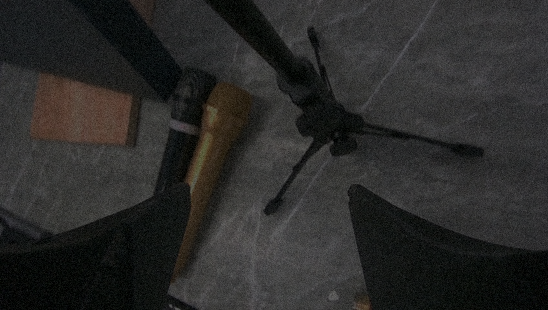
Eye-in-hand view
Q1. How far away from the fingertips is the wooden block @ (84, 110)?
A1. ~38.8 centimetres

